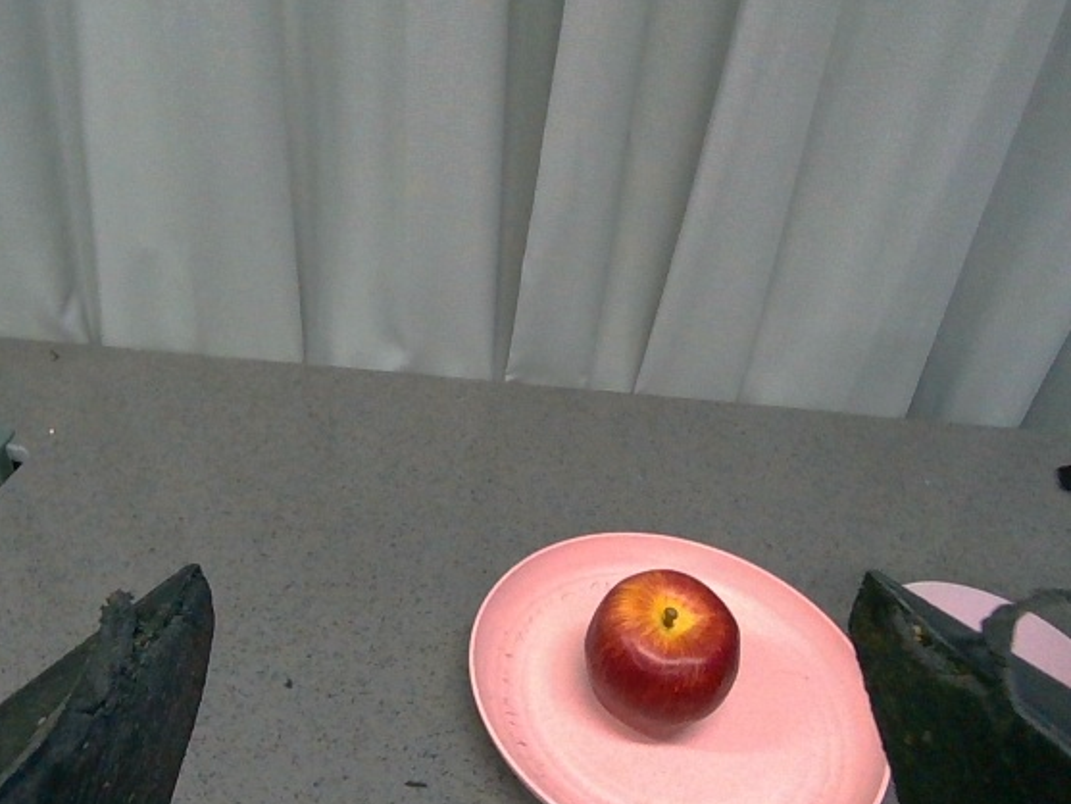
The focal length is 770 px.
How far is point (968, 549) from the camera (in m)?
0.577
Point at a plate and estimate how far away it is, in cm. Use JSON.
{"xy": [514, 695], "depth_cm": 42.4}
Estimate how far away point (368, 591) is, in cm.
49.7
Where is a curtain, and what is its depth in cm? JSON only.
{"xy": [475, 174], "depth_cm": 63.5}
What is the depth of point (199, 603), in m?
0.094
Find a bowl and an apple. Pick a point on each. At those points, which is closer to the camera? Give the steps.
Bowl: at (966, 601), depth ≈ 46.5 cm
Apple: at (666, 647), depth ≈ 37.9 cm
Compare the depths: 37.9 < 46.5
Answer: apple
